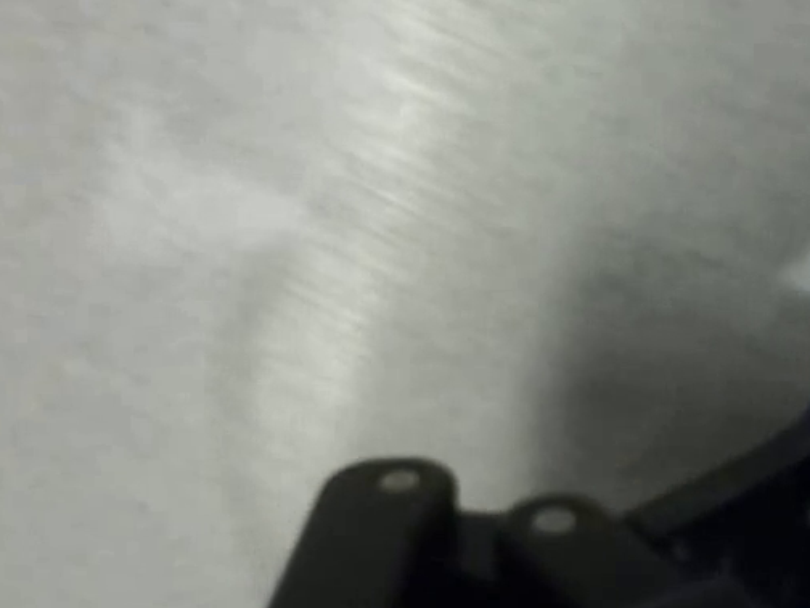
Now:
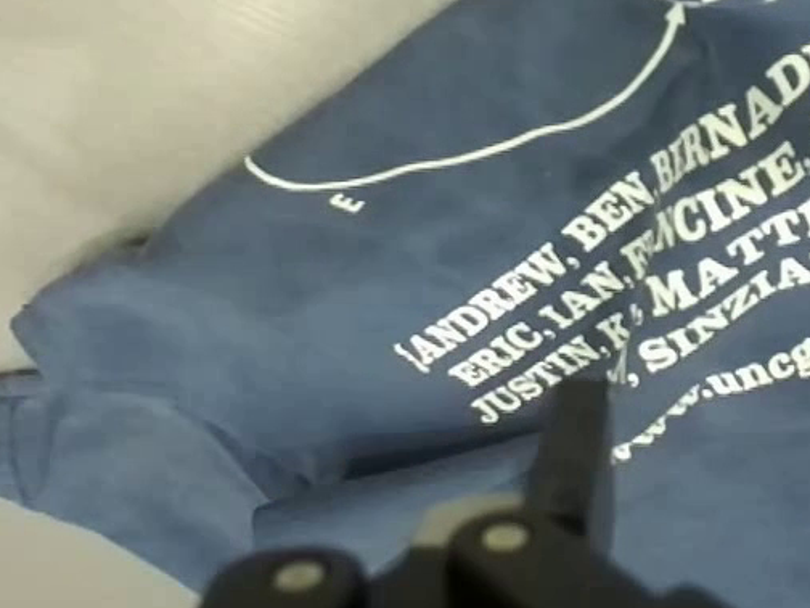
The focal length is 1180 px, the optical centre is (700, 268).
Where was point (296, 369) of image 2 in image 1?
out of view
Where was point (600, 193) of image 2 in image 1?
out of view
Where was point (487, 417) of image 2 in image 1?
out of view
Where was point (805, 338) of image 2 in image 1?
out of view
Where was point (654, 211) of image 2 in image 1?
out of view
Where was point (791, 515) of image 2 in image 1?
out of view
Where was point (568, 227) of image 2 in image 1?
out of view
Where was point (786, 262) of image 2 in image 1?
out of view
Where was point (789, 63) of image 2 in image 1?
out of view
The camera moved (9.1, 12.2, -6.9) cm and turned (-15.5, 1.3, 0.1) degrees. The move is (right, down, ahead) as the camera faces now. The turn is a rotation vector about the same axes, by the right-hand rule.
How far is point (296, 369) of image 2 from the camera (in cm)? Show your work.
Same point in image 1: out of view, so can't triangulate
Depth ≈ 37.1 cm
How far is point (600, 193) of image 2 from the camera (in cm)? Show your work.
Same point in image 1: out of view, so can't triangulate
Depth ≈ 30.6 cm
